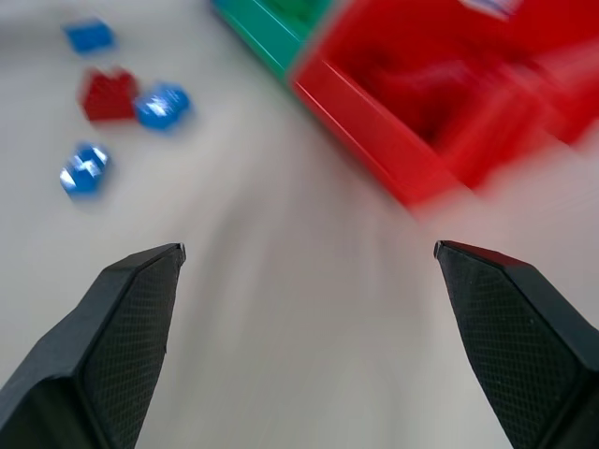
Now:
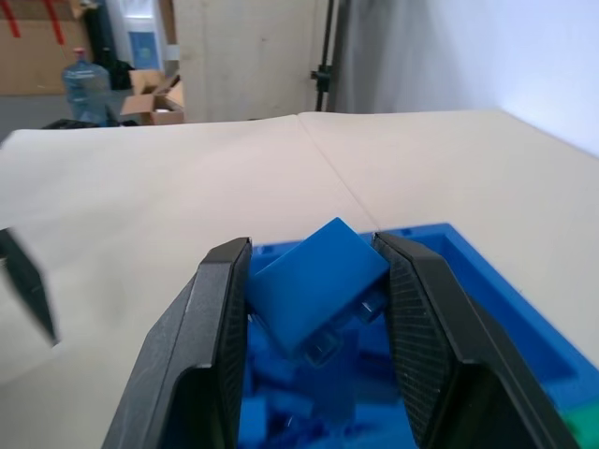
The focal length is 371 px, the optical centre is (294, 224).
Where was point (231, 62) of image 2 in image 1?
out of view
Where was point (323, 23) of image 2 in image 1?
out of view
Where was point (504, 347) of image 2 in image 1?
on the gripper
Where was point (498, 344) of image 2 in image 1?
on the gripper
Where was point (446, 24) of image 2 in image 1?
out of view
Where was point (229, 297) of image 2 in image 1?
on the gripper
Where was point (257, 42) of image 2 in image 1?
out of view
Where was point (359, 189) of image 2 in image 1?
out of view
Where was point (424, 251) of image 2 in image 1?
on the gripper
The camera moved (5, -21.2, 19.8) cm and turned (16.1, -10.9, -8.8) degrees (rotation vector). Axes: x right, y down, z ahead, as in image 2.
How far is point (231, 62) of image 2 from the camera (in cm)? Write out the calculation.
Same point in image 1: out of view, so can't triangulate
Estimated depth ~ 99.8 cm
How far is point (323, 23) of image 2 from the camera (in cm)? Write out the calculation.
Same point in image 1: out of view, so can't triangulate
Estimated depth ~ 101.6 cm
